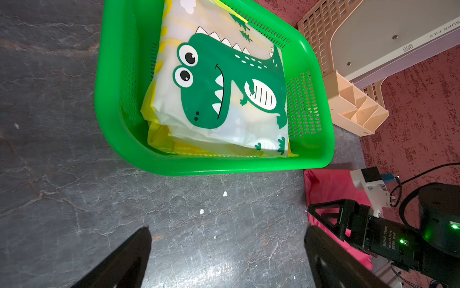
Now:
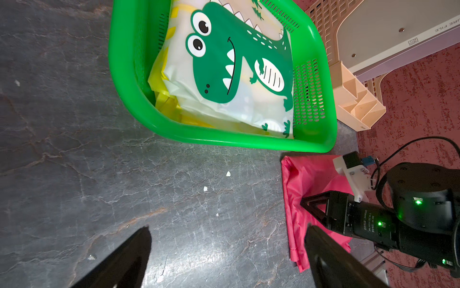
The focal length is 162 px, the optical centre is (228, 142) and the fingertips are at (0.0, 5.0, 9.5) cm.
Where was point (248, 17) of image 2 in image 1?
[235, 41]
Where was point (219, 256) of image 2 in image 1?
[218, 280]
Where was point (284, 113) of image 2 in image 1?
[278, 130]
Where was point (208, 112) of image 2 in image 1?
[200, 138]
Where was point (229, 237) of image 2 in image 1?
[228, 259]
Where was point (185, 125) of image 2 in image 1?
[172, 158]
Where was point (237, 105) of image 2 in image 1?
[228, 129]
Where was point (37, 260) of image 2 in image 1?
out of view
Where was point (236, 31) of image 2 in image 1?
[224, 57]
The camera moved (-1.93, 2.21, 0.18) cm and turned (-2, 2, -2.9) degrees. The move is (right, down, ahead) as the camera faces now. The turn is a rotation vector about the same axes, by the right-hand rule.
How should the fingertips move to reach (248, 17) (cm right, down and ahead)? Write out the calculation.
Same point in image 1: (235, 41)
Lens distortion: small
Without the rotation = (235, 41) rotated by (2, -2, 2.9) degrees = (235, 33)
Parallax in y = 33 - 17 = 16 px
Pixels from centre = 33 - 142 = -109 px
Depth = (focal length * move down - pixels from centre * move ahead) / parallax = (162 * 2.21 - (-109) * 0.18) / 16 = (358.02 - (-19.62)) / 16 = 377.64 / 16 = 23.6 cm
Right of the camera ≈ 2.9 cm
Down from the camera ≈ -17.2 cm
Offset = (right, down, depth) - fingertips = (2.9, -17.2, 23.6) - (0.0, 5.0, 9.5) = (2.9, -22.2, 14.1) cm
If I closed now, would that point be between the fingertips? no
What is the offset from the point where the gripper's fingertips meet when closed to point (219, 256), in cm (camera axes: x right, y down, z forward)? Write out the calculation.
Same point in image 1: (218, 280)
Lens distortion: small
Without the rotation = (218, 280) rotated by (2, -2, 2.9) degrees = (206, 270)
Parallax in y = 270 - 256 = 14 px
Pixels from centre = 270 - 142 = 128 px
Depth = (focal length * move down - pixels from centre * move ahead) / parallax = (162 * 2.21 - 128 * 0.18) / 14 = (358.02 - 23.04) / 14 = 334.98 / 14 = 23.9 cm
Right of the camera ≈ -1.3 cm
Down from the camera ≈ 15.7 cm
Offset = (right, down, depth) - fingertips = (-1.3, 15.7, 23.9) - (0.0, 5.0, 9.5) = (-1.3, 10.7, 14.4) cm
If I closed now, would that point be between the fingertips? no
